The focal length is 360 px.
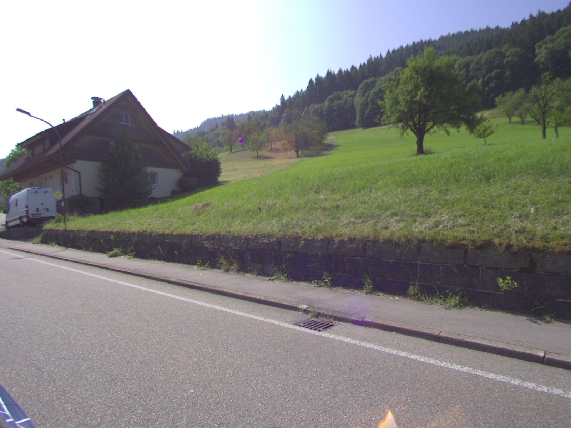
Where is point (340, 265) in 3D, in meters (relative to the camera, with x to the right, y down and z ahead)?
(1.05, 0.97, 6.85)

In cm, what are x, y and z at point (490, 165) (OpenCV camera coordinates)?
(411, -95, 723)

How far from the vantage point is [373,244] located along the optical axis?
21.4 feet

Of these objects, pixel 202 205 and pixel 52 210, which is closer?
pixel 202 205

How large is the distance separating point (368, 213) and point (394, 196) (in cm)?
79

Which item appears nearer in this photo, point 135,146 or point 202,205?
point 202,205

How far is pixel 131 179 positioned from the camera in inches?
1185

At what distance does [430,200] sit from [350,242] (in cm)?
170

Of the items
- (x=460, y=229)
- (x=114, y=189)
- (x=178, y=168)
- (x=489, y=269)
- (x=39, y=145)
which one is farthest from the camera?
(x=178, y=168)

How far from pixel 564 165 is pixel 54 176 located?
36.1 meters

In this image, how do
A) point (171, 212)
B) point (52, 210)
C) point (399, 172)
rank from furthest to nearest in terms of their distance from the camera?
point (52, 210) → point (171, 212) → point (399, 172)

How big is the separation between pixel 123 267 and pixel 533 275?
32.5 feet

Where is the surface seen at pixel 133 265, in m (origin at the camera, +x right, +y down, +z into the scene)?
(-4.73, 1.56, 10.96)

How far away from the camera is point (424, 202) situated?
6.87m

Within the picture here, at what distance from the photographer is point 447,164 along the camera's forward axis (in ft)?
27.7

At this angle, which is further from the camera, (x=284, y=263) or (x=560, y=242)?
(x=284, y=263)

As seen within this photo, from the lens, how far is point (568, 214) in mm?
5120

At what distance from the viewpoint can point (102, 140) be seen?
31.5 m

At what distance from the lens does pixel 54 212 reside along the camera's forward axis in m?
25.2

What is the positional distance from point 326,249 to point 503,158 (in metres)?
4.23

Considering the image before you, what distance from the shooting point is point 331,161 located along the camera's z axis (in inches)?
2377

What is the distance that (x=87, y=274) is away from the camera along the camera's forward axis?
9.86 metres

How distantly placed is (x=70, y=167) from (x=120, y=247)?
2093 centimetres
